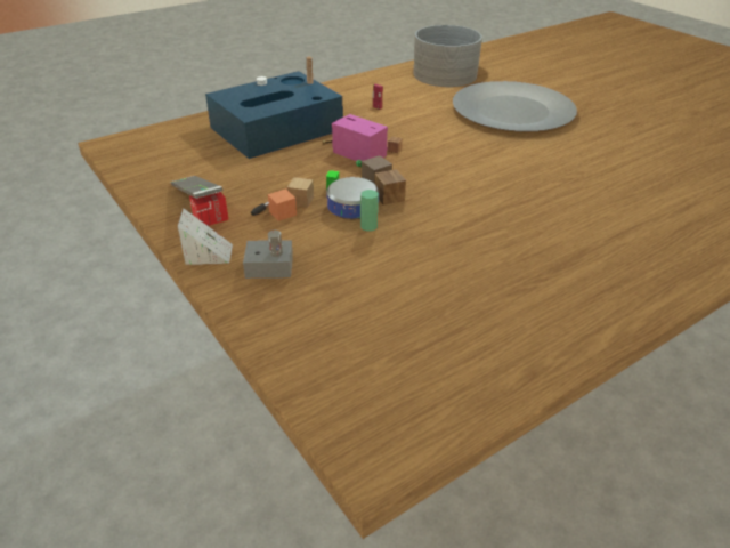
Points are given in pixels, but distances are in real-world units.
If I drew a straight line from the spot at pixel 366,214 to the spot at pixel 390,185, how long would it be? 3.6 in
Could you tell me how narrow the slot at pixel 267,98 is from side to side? 1.5 in
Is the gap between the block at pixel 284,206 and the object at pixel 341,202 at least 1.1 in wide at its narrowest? yes
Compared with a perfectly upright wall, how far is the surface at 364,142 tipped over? 0 deg
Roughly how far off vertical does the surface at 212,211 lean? 0 deg
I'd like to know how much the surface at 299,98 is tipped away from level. 2 deg
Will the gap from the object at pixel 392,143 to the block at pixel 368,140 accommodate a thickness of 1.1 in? no
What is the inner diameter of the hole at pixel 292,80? 1.9 in
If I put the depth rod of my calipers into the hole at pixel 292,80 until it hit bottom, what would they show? 0.3 in
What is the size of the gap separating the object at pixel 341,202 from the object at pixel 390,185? 0.3 in
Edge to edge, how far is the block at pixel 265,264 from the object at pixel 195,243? 1.1 in
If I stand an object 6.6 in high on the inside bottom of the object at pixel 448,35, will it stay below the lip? no
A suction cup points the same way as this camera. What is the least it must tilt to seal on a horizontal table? 52 deg
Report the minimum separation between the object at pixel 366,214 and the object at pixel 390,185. 2.2 in
